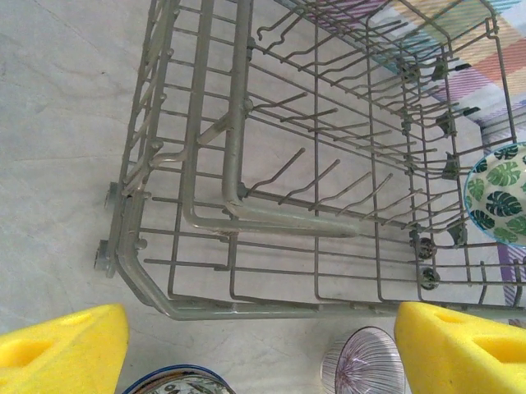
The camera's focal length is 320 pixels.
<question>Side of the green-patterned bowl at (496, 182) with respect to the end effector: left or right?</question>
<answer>right</answer>
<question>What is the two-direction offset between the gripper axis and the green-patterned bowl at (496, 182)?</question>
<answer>It's 11.0 inches right and 3.0 inches down in the gripper's frame.</answer>
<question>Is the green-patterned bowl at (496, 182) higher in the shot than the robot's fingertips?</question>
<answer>Yes.</answer>
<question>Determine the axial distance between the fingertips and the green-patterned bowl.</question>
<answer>Around 10.9 inches forward.</answer>
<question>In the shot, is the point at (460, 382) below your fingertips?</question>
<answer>Yes.</answer>
